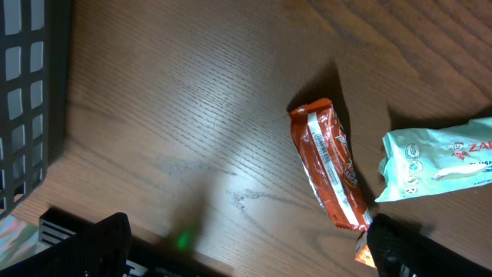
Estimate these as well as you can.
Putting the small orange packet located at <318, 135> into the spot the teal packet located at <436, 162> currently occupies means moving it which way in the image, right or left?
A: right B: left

A

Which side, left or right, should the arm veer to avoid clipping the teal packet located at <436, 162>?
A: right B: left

B

